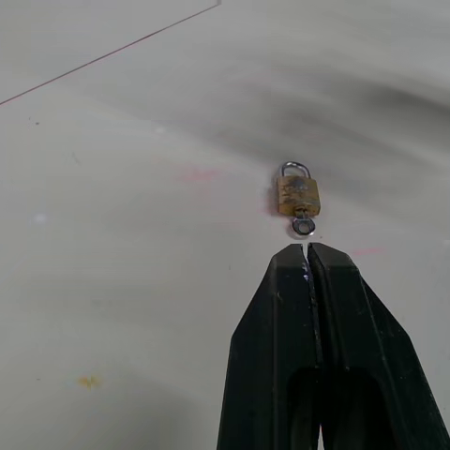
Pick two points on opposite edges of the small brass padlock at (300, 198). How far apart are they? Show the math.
True span: about 2.2 cm
Endpoints: (277, 198), (319, 198)
Span in the image = 319 - 277 = 42 px
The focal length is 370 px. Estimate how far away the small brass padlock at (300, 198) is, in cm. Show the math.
Distance = focal length * true span / span in the image = 370 * 2.2 / 42 = 19.4 cm
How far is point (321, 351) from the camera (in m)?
0.067
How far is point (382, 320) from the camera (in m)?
0.068
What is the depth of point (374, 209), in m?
0.207
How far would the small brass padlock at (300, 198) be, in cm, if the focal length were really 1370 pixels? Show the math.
Distance = focal length * true span / span in the image = 1370 * 2.2 / 42 = 71.8 cm
